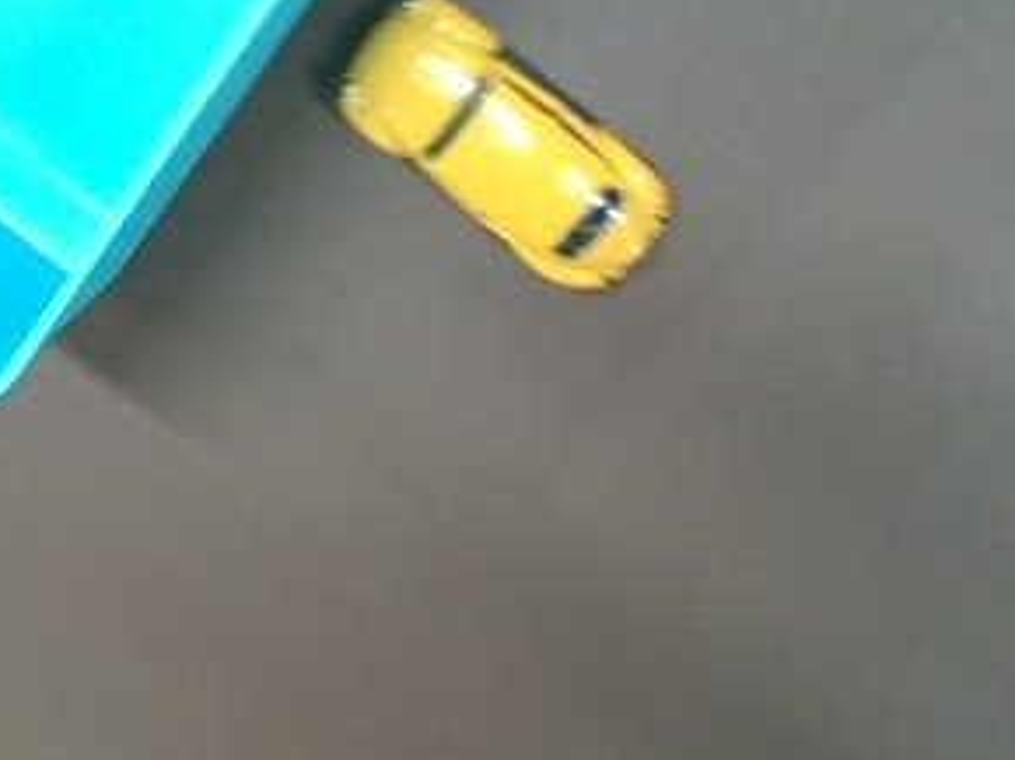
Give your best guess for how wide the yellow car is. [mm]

43 mm

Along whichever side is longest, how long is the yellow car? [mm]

Approximately 109 mm.

